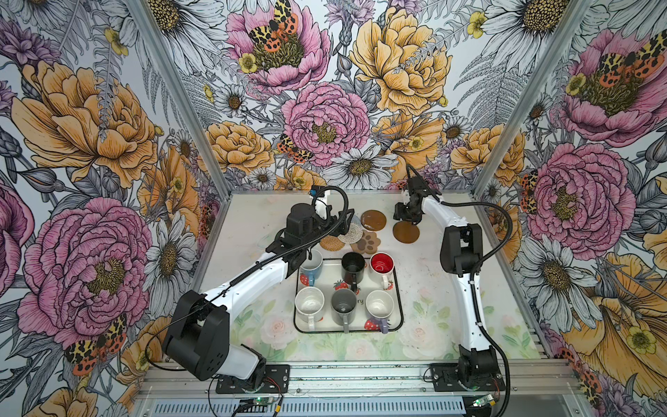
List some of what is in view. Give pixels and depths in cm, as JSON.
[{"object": "cork paw print coaster", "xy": [369, 243], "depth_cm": 105.9}, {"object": "woven rattan round coaster", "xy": [330, 243], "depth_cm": 105.8}, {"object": "scratched brown round coaster", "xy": [373, 220], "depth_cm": 114.0}, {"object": "black mug", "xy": [352, 263], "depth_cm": 93.5}, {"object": "white mug red inside", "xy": [381, 264], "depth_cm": 96.5}, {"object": "blue mug white inside", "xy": [311, 269], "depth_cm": 86.8}]
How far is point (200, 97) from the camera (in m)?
0.944
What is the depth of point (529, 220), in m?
0.948
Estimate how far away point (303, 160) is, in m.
1.157
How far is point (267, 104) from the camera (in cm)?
96.9
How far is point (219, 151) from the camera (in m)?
1.118
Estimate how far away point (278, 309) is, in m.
0.880
